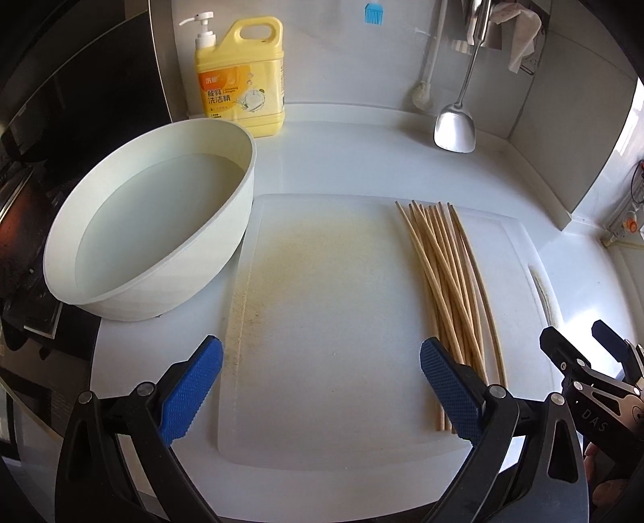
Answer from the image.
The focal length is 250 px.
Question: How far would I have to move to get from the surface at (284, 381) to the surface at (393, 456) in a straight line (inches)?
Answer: I get 4.0in.

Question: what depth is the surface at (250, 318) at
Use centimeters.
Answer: Looks like 19.4cm.

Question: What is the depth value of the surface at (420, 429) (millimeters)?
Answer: I'd say 148mm.

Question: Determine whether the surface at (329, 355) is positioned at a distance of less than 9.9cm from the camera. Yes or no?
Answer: No

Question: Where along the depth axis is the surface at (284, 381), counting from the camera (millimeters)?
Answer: The camera is 169mm from the surface at (284, 381).

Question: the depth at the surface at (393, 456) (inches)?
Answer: Roughly 5.4in.

